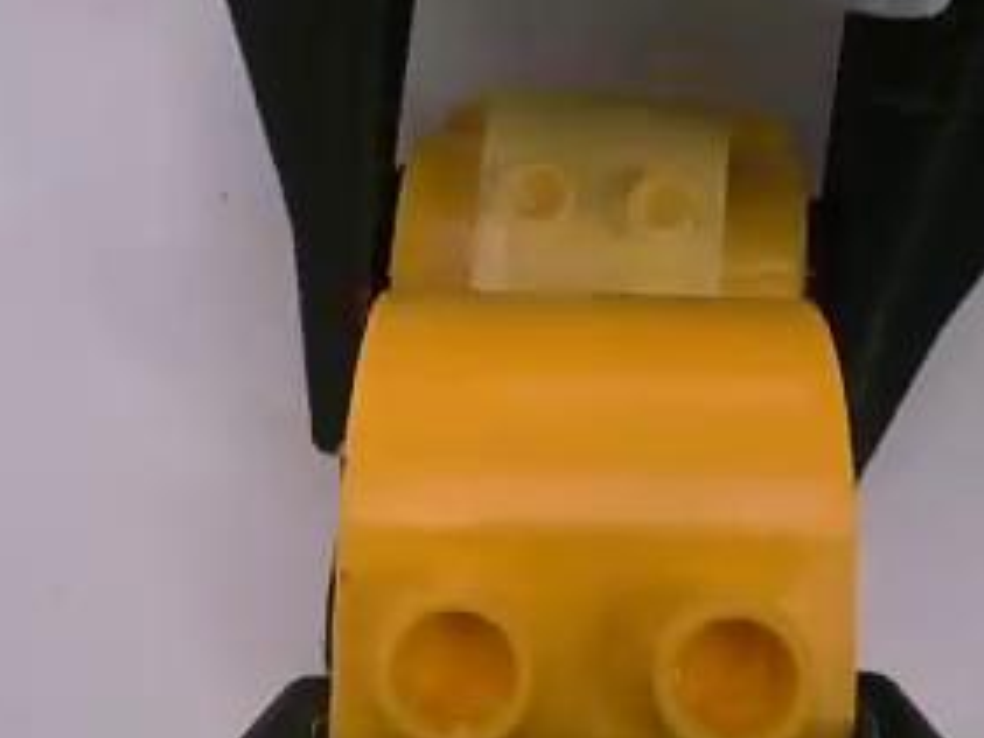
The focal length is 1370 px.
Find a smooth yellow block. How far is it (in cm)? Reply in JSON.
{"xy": [593, 578], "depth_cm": 8.5}
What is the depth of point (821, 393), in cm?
9.3
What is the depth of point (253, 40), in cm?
15.1
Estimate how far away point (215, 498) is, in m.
0.20
